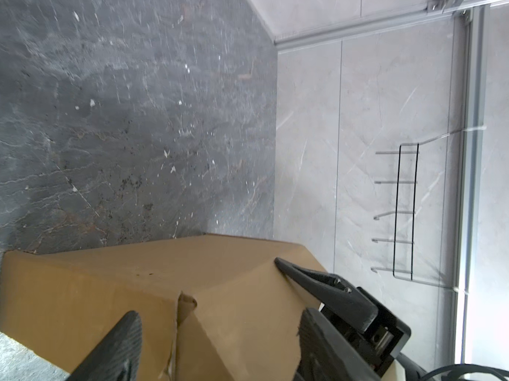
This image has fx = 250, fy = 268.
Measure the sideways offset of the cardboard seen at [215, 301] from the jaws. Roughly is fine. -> left 2 mm
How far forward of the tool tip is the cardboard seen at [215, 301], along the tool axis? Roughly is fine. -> 23 mm
